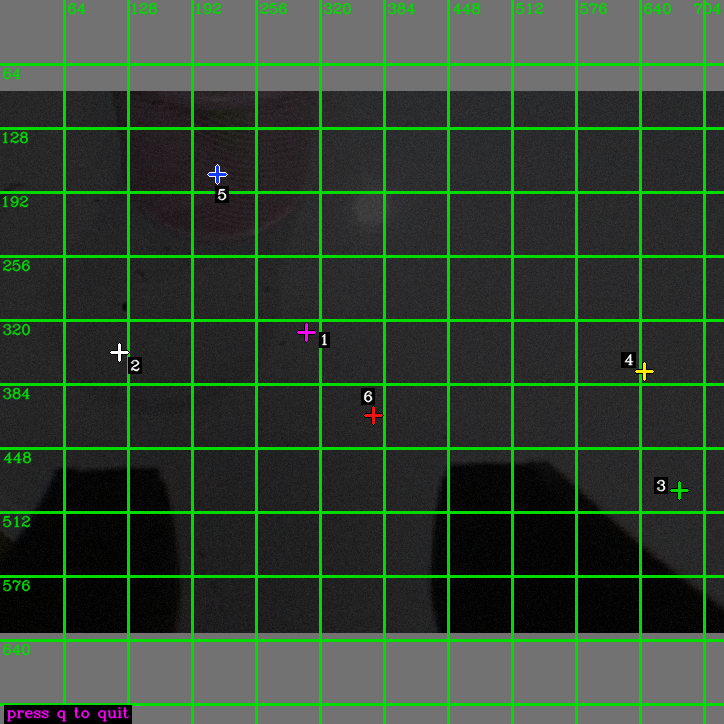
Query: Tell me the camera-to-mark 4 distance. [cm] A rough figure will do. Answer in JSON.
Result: {"value_cm": 40}
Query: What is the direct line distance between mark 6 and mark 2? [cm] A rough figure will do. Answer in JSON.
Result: {"value_cm": 10}
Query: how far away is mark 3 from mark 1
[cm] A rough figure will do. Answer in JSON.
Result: {"value_cm": 15}
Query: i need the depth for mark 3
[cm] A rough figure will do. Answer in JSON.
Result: {"value_cm": 38}
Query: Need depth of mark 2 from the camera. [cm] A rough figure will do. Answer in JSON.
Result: {"value_cm": 37}
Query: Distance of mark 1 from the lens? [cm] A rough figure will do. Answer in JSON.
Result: {"value_cm": 39}
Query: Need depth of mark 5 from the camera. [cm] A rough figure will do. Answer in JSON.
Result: {"value_cm": 36}
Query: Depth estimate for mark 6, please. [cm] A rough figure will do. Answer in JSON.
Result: {"value_cm": 38}
